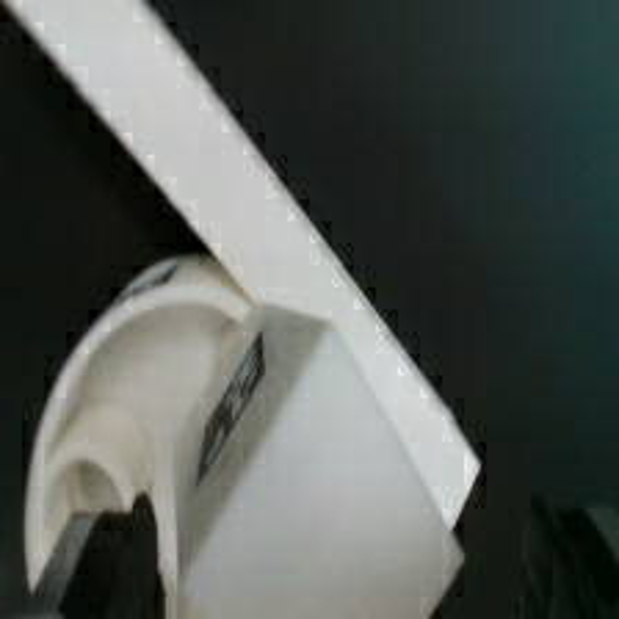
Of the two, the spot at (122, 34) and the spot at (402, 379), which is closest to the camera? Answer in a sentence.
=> The spot at (122, 34) is nearer the lens.
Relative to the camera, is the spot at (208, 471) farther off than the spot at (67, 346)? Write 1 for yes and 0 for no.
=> 0
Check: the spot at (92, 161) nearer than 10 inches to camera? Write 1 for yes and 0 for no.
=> 1
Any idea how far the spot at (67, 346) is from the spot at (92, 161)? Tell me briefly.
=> approx 1.6 inches
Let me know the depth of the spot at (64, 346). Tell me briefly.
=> 6.3 inches, roughly.
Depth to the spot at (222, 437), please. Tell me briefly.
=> Depth: 3.6 inches.
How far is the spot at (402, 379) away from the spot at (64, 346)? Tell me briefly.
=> Somewhere around 4.8 inches.
